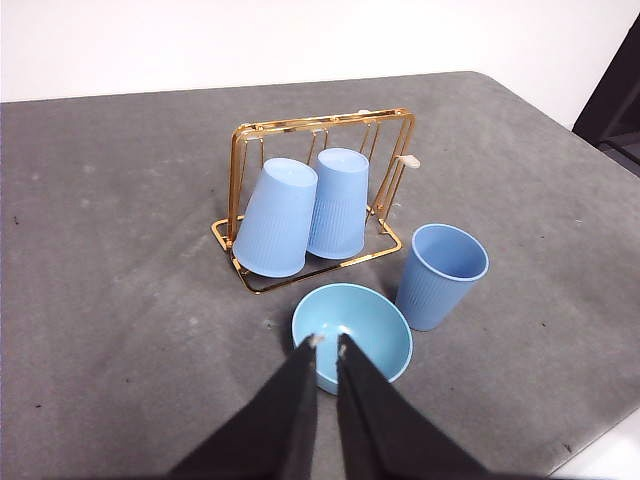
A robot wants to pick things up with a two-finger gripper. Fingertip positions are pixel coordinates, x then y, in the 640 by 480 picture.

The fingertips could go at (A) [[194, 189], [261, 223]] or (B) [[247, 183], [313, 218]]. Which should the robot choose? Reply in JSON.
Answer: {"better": "B", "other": "misses"}

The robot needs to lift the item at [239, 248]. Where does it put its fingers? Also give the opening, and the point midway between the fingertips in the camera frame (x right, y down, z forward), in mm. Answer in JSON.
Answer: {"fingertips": [[242, 196], [323, 210]], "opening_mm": 83, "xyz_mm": [-44, -38, 459]}

